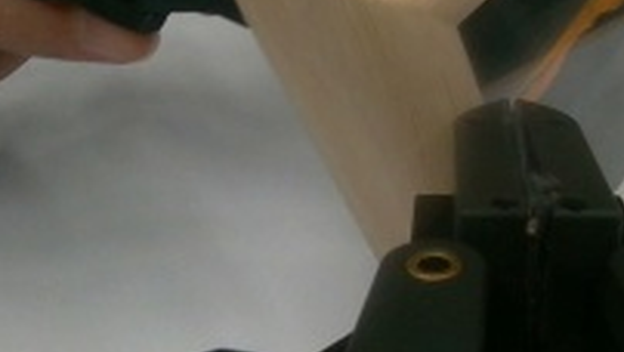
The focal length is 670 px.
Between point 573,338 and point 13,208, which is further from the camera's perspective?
point 13,208

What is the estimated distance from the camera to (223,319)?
192 millimetres

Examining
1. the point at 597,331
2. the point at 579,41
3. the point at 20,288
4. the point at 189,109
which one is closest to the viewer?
the point at 597,331

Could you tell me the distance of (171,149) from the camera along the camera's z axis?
0.231 metres

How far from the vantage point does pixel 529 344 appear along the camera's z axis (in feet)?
0.259

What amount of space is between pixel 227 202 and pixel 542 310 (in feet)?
0.486

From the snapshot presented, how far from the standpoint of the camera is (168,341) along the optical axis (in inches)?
7.51

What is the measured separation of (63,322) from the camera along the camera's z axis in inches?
7.82

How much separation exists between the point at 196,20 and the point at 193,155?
68 millimetres

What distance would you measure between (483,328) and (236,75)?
0.651 feet

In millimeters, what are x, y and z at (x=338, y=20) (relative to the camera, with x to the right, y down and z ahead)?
(3, -19, 81)

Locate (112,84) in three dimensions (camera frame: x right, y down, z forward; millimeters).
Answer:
(-68, -33, 253)

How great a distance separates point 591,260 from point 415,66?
3.2cm

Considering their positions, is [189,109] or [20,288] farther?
[189,109]

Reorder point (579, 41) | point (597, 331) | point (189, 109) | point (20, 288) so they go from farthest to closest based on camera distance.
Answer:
point (189, 109)
point (20, 288)
point (579, 41)
point (597, 331)

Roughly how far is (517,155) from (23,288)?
16.6 cm

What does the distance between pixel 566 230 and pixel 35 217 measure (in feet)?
0.610

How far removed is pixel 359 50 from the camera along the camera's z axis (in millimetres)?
83

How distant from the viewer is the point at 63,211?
0.727ft

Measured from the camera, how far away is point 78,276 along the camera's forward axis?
20.7 cm

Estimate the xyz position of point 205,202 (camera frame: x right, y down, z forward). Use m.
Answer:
(-0.031, 0.008, 0.216)

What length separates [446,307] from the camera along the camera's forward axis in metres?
0.064

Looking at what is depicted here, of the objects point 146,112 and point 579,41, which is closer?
point 579,41
